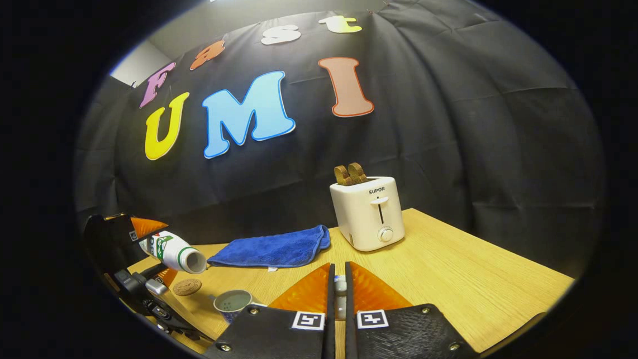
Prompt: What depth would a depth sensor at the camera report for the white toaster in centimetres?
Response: 34

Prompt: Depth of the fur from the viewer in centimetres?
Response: Not in the image.

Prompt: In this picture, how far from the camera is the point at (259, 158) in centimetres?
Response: 59

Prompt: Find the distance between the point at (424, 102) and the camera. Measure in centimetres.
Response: 51

